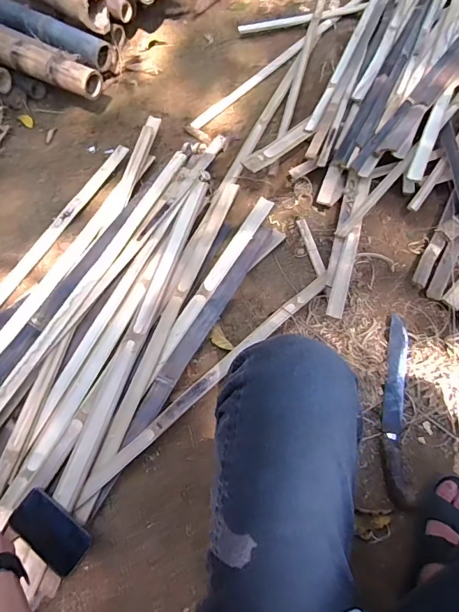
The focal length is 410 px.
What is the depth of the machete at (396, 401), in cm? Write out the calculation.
Edges: (392, 316), (401, 510)
Real size across the line of sight ≈ 37.9 cm
Apparent size = √((401 - 392)² + (510 - 316)²) = 194 px
Depth = focal length · real size / apparent size = 410 · 37.9 / 194 = 80.1 cm
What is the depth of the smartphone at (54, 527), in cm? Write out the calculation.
Edges: (20, 503), (79, 562)
Real size across the line of sight ≈ 14.4 cm
Apparent size = √((79 - 20)² + (562 - 503)²) = 83 px
Depth = focal length · real size / apparent size = 410 · 14.4 / 83 = 71.1 cm
